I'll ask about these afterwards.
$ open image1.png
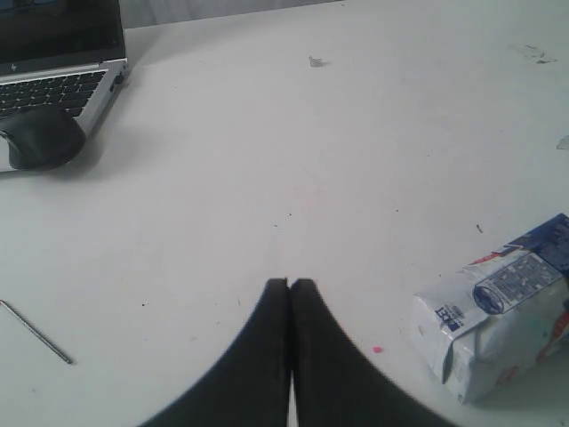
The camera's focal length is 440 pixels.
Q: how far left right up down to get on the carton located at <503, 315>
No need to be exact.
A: Right 9 centimeters, down 4 centimeters.
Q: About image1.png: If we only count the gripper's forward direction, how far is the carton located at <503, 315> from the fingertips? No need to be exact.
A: 6 centimeters.
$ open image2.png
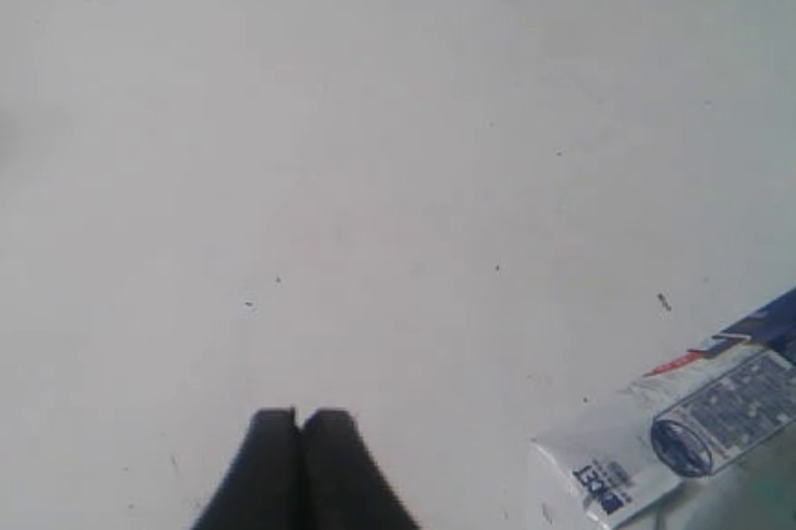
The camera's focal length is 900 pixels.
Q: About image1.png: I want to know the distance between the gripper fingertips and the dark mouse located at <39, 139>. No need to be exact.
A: 36 centimeters.
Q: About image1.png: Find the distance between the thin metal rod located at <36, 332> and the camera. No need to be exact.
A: 28 centimeters.
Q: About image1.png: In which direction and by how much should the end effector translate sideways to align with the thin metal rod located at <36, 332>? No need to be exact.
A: Left 16 centimeters.
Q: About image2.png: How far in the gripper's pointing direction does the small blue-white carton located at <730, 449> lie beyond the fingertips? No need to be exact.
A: 6 centimeters.
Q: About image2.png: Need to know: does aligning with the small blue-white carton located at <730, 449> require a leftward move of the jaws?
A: No.
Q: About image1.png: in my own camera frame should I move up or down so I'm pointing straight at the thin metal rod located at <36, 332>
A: Down.
